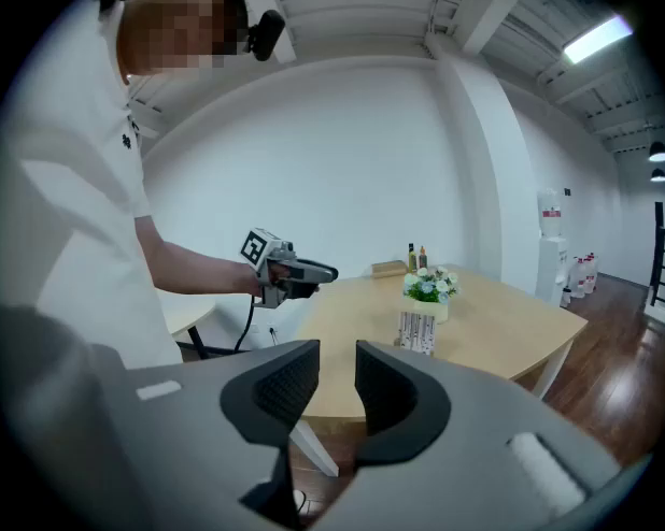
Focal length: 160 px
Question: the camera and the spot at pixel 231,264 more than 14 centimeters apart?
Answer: Yep.

